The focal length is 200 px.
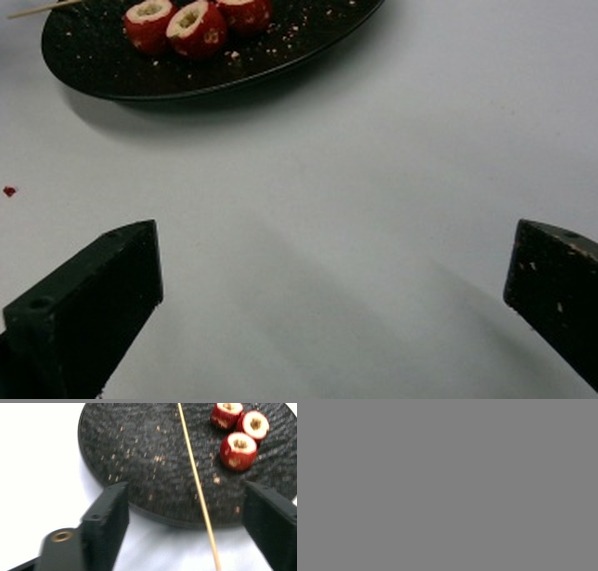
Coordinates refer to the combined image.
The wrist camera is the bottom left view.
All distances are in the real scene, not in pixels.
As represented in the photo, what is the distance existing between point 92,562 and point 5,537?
0.369ft

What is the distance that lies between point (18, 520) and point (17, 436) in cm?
8.9

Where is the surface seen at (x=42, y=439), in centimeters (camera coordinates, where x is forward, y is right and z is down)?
(19.9, -10.0, -4.5)

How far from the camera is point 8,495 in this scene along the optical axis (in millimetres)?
169

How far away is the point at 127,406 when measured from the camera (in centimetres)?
20.2

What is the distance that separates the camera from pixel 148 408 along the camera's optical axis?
0.676 ft

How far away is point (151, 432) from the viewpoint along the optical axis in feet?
0.625

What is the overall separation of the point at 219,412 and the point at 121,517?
0.493ft

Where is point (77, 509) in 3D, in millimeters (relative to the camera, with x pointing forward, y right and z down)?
(163, -55, 17)

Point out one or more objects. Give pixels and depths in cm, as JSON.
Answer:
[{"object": "black plate", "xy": [121, 429], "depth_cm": 18.6}]

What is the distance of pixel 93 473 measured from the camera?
0.150 meters

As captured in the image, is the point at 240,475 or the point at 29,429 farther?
the point at 29,429

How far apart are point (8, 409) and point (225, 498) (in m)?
0.234

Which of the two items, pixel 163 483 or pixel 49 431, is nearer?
pixel 163 483

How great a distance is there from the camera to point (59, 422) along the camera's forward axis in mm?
212

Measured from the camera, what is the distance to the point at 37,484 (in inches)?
6.84

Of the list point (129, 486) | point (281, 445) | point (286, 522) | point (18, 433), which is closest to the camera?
point (286, 522)

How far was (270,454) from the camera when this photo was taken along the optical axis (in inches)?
6.90
